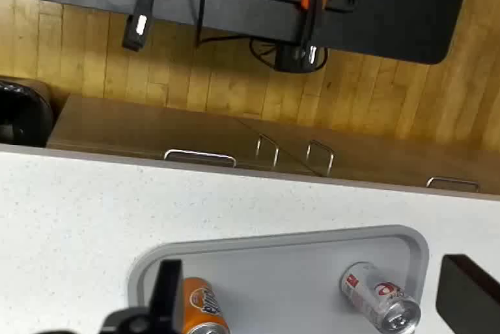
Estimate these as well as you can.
To place the silver can at (377, 297) at the orange can at (204, 323), the robot would have to move it horizontally to the left in the image.
To reach the grey tray at (273, 274), the silver can at (377, 297) would have to move horizontally in the image, toward the left.
